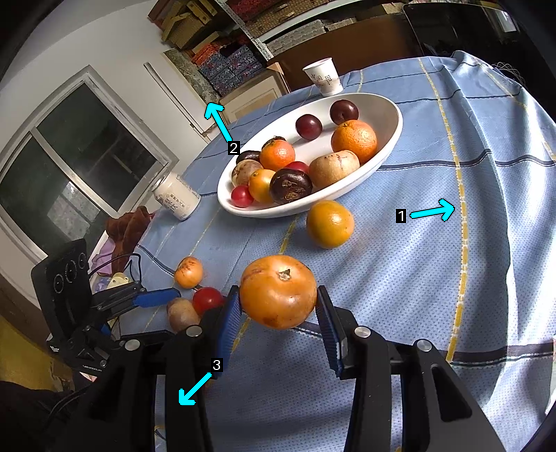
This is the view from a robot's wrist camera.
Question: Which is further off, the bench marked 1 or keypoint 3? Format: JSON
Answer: {"answer": "bench marked 1"}

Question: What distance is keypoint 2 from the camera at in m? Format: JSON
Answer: {"answer_m": 1.489}

